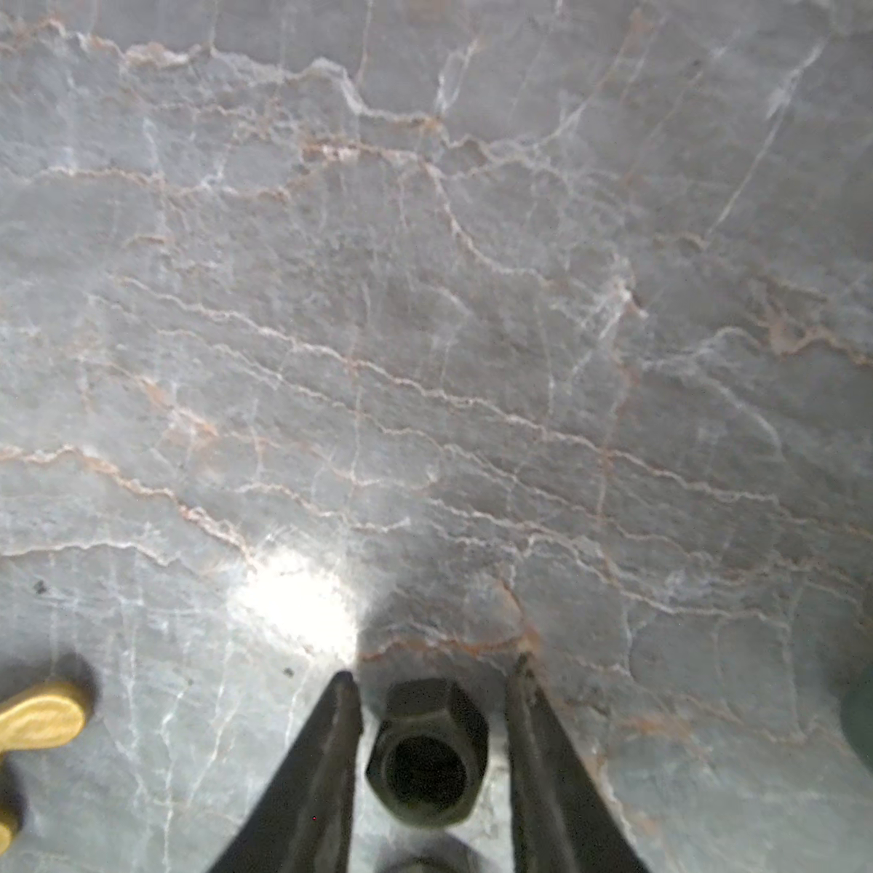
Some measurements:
The real width of the black nut at pixel (427,765) is roughly 0.8in.
